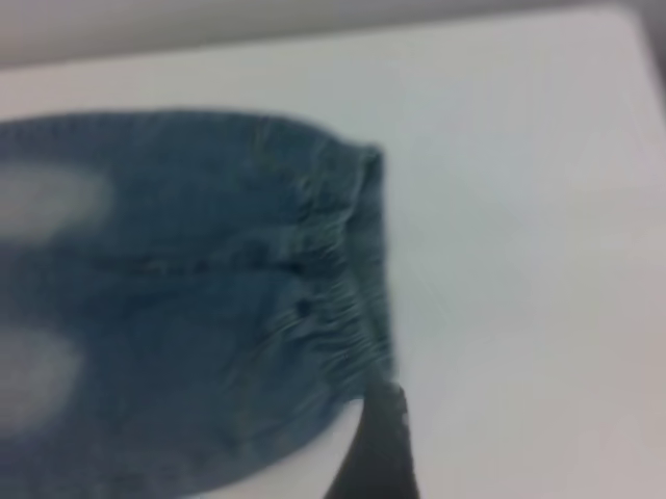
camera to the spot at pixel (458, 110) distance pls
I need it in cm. 60 centimetres
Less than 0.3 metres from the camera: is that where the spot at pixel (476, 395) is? No
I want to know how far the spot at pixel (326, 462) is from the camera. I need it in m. 0.47 metres
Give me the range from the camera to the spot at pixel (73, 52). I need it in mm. 797 millimetres
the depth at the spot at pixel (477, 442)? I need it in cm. 45 centimetres
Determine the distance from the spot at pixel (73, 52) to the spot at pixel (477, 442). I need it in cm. 67 centimetres
